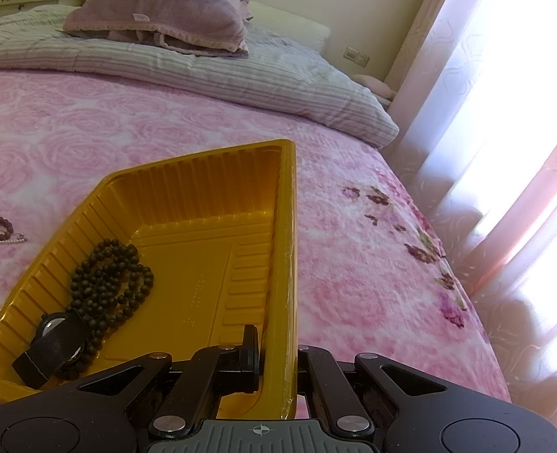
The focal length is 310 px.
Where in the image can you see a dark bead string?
(111, 278)

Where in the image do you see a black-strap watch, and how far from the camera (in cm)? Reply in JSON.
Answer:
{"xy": [52, 341], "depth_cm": 14.2}

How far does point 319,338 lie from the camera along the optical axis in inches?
11.25

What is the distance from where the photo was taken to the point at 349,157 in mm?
694

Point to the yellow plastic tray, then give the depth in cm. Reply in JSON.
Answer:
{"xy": [194, 203], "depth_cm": 28.5}

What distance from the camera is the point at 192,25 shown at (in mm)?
628

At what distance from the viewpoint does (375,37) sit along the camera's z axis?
5.724 ft

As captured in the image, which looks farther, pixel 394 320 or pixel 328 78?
pixel 328 78

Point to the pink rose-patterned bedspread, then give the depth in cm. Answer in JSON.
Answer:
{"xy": [52, 144], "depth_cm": 37.6}

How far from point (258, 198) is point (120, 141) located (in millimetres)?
309

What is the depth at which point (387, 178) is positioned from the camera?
2.272 feet

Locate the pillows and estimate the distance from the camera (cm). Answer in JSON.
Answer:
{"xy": [160, 19], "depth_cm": 59.7}

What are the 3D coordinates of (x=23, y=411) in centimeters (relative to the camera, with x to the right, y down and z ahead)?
(-5.5, 3.8, 4.1)

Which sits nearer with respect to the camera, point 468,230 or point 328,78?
point 328,78

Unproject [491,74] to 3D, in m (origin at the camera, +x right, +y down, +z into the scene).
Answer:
(0.939, -0.693, 1.017)

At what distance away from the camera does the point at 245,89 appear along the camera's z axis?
688mm

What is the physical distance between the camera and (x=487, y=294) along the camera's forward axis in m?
0.858

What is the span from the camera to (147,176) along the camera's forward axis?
27.5 cm

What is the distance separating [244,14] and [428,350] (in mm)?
1303

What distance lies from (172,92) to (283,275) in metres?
0.669

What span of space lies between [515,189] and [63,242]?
3.994 ft

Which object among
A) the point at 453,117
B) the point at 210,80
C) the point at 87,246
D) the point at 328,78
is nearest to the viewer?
the point at 87,246
